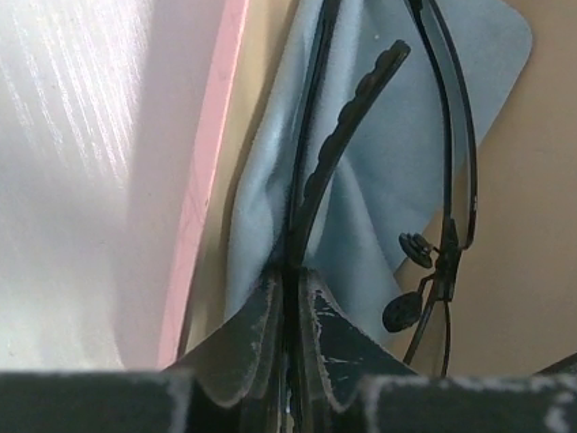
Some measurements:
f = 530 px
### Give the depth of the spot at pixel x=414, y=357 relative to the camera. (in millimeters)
178 millimeters.

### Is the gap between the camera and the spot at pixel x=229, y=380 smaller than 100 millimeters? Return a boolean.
true

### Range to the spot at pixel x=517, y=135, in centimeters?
Roughly 16.2 centimeters.

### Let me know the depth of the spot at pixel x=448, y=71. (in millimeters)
Depth: 154 millimeters.

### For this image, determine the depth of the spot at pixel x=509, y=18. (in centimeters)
15.4 centimeters from the camera.

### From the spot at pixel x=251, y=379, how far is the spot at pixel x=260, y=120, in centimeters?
I get 8.4 centimeters.

